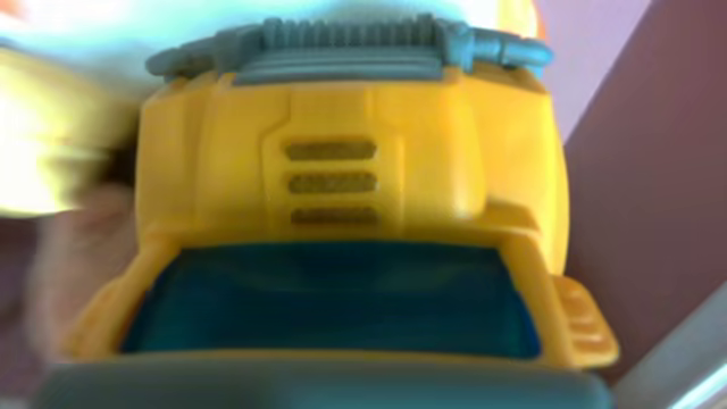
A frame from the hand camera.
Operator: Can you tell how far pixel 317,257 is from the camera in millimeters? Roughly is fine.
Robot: 69 mm
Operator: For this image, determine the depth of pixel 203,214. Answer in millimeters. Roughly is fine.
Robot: 69 mm
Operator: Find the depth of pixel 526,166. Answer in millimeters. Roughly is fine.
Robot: 72 mm
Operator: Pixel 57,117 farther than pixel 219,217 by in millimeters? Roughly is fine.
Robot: 34 mm
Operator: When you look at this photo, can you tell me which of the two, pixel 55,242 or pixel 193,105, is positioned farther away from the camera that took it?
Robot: pixel 55,242
